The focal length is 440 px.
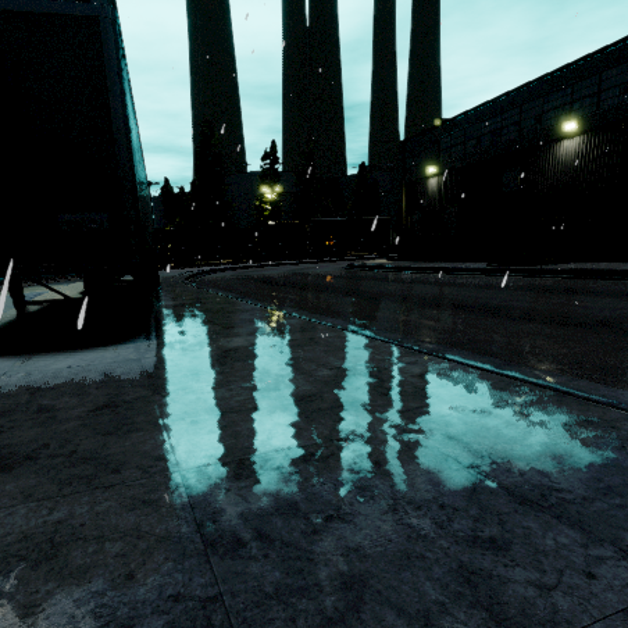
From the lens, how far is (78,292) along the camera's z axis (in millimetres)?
15341

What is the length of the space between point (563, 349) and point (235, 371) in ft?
13.0

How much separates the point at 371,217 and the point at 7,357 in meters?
59.5

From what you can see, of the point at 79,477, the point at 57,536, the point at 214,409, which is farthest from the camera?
the point at 214,409

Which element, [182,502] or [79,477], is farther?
[79,477]

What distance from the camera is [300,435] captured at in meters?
2.42

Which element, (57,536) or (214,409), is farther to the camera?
(214,409)

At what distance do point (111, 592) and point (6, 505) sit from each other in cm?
85

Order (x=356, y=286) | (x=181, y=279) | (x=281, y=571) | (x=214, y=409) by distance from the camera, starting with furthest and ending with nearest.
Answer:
(x=181, y=279), (x=356, y=286), (x=214, y=409), (x=281, y=571)

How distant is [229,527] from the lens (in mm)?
1573

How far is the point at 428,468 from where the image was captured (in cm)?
202

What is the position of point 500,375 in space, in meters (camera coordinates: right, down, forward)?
(1.42, 0.49, 3.49)

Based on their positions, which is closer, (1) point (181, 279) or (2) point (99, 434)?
(2) point (99, 434)

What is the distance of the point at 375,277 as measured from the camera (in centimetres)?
2085

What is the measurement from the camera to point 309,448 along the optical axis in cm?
225

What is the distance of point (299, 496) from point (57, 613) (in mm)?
935

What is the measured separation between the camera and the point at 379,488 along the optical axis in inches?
72.7

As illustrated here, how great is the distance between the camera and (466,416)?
266 centimetres

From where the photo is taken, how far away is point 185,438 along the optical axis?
2405 millimetres

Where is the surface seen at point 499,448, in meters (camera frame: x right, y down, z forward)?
(0.91, 0.67, 2.22)

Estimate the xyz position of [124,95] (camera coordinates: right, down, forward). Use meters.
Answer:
(-2.15, -2.44, 5.14)

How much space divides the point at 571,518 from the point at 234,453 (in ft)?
4.80

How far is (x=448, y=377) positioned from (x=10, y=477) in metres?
2.93
